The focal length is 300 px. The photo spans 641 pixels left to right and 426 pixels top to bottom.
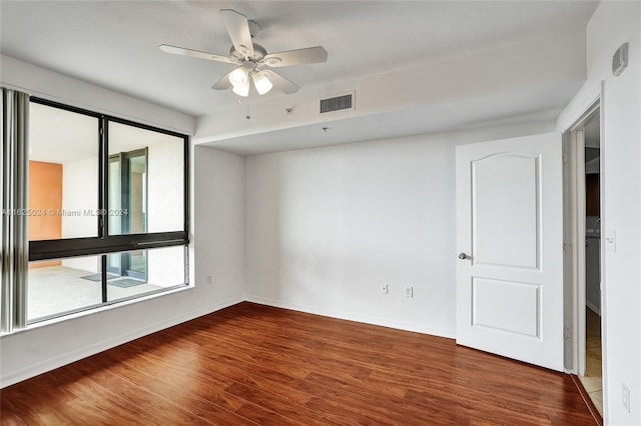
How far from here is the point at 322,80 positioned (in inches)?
117

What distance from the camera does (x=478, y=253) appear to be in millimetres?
3035

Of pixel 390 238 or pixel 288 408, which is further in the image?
pixel 390 238

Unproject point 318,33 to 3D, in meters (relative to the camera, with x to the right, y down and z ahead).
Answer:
(-0.01, -1.30, 2.19)

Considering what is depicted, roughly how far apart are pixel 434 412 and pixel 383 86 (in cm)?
266

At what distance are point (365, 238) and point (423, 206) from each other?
0.83 metres

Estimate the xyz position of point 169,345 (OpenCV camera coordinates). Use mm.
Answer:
(-1590, 1400, 3188)

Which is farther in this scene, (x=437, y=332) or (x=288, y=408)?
(x=437, y=332)

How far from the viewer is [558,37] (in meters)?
2.15

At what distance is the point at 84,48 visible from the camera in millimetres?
2363

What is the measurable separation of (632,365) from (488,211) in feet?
5.51

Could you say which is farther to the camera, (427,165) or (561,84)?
(427,165)

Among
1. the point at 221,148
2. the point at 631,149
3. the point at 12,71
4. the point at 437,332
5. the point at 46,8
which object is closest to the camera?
the point at 631,149

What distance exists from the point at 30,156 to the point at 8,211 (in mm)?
529

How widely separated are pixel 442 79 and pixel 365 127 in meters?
0.90

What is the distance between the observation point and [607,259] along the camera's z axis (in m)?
1.76

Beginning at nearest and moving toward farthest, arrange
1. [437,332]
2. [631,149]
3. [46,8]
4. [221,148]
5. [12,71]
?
1. [631,149]
2. [46,8]
3. [12,71]
4. [437,332]
5. [221,148]

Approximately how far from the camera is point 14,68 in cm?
250

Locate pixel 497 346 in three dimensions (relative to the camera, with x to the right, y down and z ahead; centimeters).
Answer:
(170, 128, 290)

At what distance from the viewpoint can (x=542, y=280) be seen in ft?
8.89

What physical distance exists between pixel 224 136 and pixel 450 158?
107 inches

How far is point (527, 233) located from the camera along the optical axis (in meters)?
2.79

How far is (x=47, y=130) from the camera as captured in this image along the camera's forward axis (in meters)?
2.83
